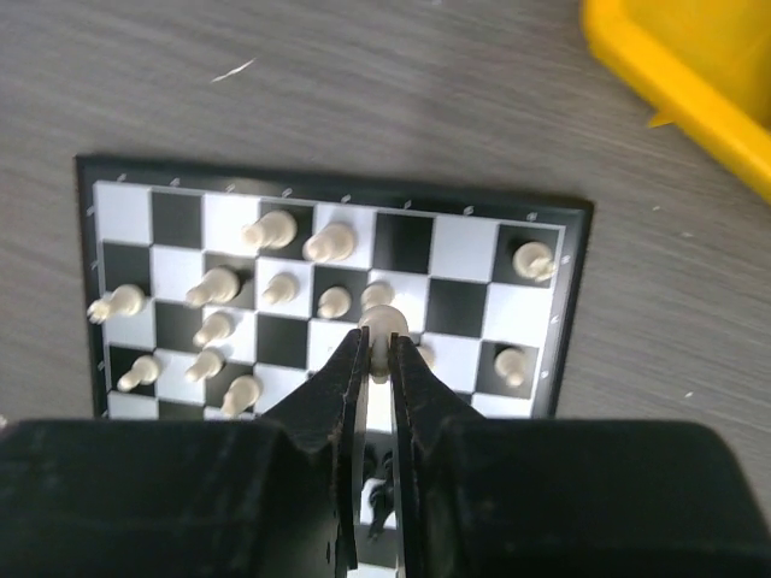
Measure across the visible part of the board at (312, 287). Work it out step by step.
True span ≈ 27.7 cm
Opposite edges: (84, 287), (577, 287)
Span in pixels = 577 - 84 = 493 px
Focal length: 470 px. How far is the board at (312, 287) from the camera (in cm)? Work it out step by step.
Depth = focal length × true span / span in pixels = 470 × 27.7 / 493 = 26.4 cm
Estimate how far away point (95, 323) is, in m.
0.280
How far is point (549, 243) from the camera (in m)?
0.237
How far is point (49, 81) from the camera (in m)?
0.266
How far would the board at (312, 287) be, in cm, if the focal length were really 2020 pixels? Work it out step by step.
Depth = focal length × true span / span in pixels = 2020 × 27.7 / 493 = 113.5 cm
